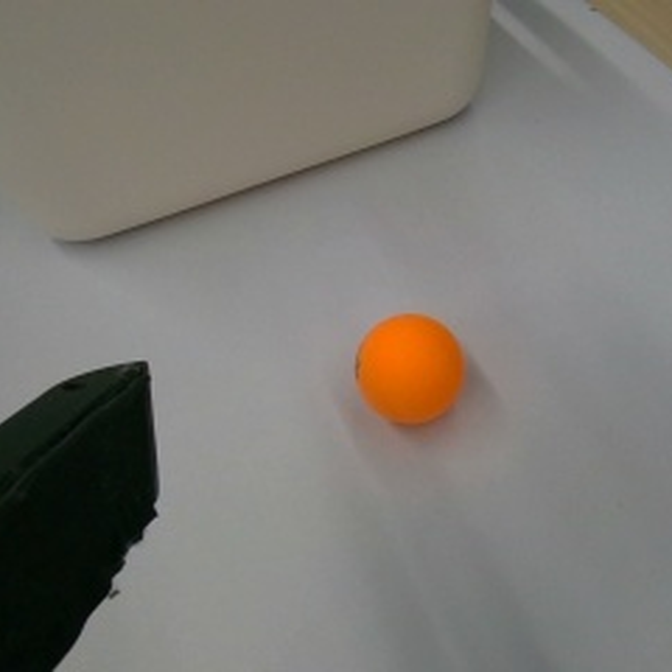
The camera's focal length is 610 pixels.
**Question:** how wide is the smooth orange ball, more than 20 mm? Yes or no?
**Answer:** yes

